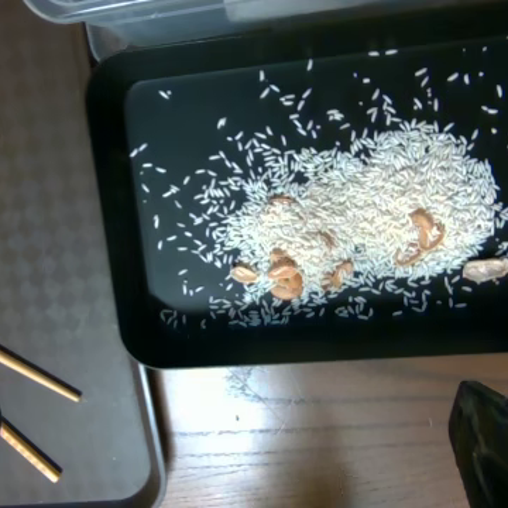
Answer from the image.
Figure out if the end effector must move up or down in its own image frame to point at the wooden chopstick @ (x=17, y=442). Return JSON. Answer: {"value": "down"}
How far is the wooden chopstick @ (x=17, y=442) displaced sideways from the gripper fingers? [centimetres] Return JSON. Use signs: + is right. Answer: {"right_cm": -15.5}
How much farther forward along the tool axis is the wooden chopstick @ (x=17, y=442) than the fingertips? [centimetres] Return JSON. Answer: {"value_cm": 18.4}
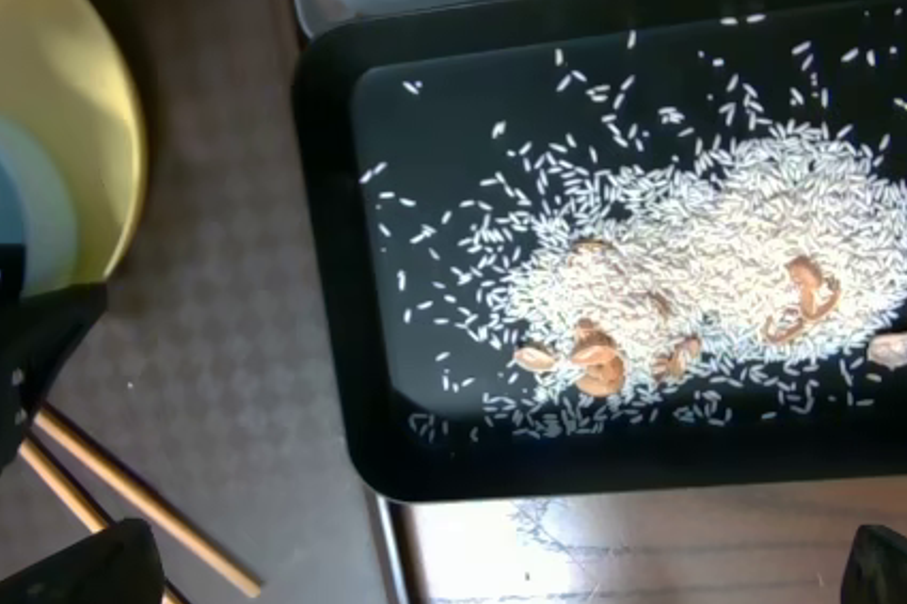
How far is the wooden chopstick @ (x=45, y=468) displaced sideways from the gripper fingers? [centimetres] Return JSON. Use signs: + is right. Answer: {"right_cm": -22.4}
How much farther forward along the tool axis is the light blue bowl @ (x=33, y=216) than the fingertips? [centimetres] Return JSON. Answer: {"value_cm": 20.7}
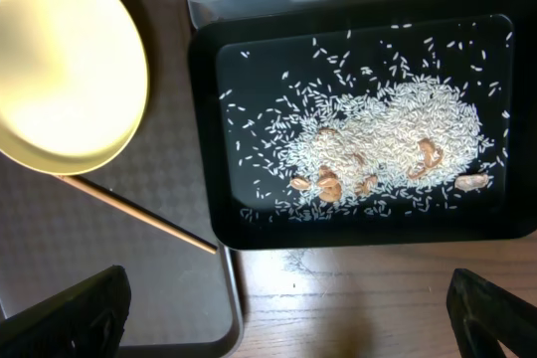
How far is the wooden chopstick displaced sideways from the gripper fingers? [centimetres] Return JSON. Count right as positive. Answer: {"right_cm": -21.6}
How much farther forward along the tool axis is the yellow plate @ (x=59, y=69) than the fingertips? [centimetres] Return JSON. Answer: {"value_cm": 24.0}
